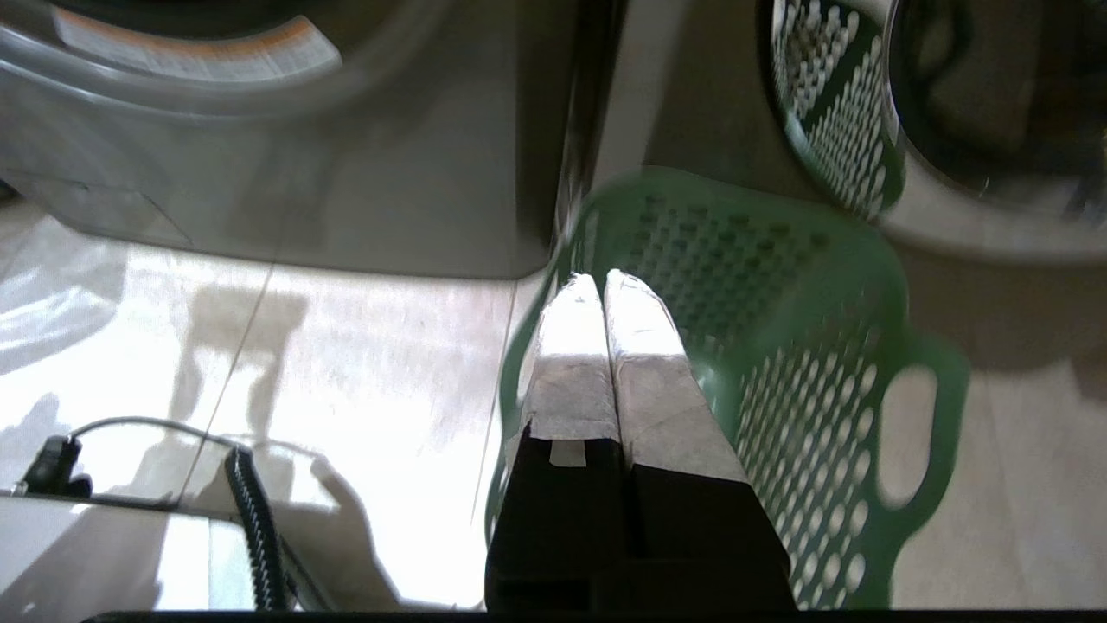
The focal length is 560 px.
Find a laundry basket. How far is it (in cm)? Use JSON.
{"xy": [774, 275], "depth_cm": 57.6}
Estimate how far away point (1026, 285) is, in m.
0.55
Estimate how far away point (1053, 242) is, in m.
0.47
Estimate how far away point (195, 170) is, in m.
0.57
